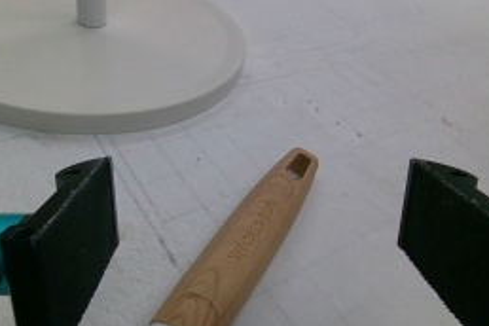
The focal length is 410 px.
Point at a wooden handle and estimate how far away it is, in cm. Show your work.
Pixel: (235, 254)
Endpoints: (212, 239), (262, 274)
Size in pixels = √((262 - 212)² + (274 - 239)²) = 61 px
Actual size ≈ 2.2 cm
Distance = focal length × actual size / size in pixels = 410 × 2.2 / 61 = 14.8 cm
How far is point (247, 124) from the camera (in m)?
0.242
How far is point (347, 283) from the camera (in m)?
0.172
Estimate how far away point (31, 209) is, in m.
0.173
